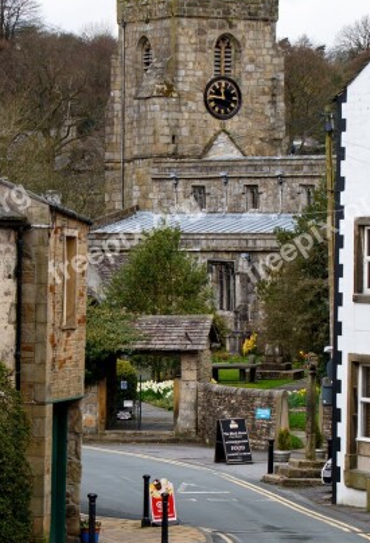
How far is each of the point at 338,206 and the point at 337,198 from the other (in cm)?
65

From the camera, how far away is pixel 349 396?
32946mm

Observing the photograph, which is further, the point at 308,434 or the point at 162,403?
the point at 162,403

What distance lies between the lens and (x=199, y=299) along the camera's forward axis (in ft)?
210

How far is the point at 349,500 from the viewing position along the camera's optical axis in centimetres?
3334

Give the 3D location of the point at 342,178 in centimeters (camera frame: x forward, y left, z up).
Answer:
(3306, -297, 175)

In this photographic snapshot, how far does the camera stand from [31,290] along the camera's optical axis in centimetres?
2542

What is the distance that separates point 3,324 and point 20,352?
1.77ft

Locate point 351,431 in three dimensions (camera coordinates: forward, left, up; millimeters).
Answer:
(32975, -3145, -3019)

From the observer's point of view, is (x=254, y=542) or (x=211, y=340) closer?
(x=254, y=542)

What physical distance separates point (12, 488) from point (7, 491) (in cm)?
10

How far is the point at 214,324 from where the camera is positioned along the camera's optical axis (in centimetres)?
5726

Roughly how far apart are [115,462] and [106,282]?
91.3ft

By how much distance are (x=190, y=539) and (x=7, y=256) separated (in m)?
6.05

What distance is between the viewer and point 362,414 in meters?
32.9

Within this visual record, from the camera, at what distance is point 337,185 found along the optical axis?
33.7 metres

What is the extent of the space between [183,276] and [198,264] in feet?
36.1

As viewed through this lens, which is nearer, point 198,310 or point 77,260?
point 77,260

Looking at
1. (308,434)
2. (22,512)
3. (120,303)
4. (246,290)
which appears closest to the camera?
(22,512)

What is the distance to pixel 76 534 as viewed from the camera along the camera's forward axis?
27.3 metres

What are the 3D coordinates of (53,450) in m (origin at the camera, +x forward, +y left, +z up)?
(26.86, 2.03, -2.76)

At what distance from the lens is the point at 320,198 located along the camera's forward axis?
58.9 meters

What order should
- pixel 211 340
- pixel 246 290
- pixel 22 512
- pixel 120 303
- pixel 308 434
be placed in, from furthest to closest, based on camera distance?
1. pixel 246 290
2. pixel 120 303
3. pixel 211 340
4. pixel 308 434
5. pixel 22 512
